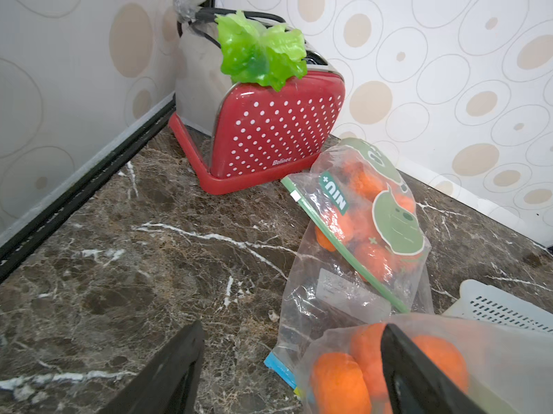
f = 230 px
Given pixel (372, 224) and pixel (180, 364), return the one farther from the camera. pixel (372, 224)
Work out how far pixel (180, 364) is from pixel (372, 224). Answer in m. 0.338
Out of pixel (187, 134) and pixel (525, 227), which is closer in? pixel (187, 134)
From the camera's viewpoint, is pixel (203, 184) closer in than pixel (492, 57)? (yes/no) yes
